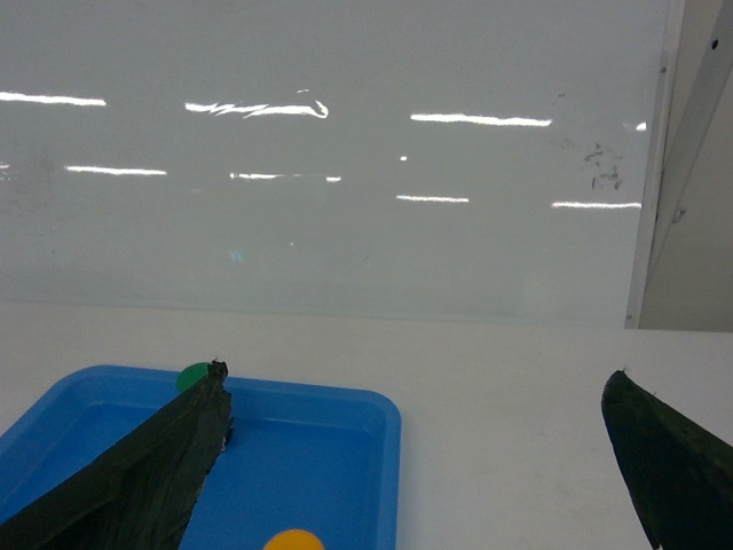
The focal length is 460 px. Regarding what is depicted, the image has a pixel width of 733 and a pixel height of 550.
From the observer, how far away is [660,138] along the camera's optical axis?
0.572m

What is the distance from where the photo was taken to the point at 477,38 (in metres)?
0.544

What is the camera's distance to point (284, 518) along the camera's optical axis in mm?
352

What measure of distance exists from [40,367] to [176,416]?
52.8 centimetres

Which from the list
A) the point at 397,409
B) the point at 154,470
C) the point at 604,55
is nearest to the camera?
the point at 154,470

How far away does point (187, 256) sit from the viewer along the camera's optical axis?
606 millimetres

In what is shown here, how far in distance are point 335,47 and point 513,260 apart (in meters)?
0.347

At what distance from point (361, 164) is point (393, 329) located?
21.2 centimetres

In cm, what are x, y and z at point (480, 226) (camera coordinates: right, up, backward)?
(13.7, 7.9, -59.4)

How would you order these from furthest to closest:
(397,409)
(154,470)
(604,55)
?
1. (604,55)
2. (397,409)
3. (154,470)

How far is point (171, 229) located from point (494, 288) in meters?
0.432

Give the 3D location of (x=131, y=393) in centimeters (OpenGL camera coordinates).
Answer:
(-23.5, -10.3, -44.4)

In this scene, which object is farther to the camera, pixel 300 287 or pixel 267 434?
pixel 300 287

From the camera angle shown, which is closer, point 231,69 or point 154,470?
point 154,470

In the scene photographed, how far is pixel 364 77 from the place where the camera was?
0.555 metres

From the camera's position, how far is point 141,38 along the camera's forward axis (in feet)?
1.807

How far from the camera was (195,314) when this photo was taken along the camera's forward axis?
0.591m

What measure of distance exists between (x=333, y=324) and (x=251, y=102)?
295mm

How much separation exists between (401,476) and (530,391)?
185 millimetres

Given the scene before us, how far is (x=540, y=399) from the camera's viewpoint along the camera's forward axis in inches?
19.08

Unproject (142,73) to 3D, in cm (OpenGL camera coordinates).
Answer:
(-28.3, 26.2, -55.9)

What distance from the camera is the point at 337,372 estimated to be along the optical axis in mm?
502
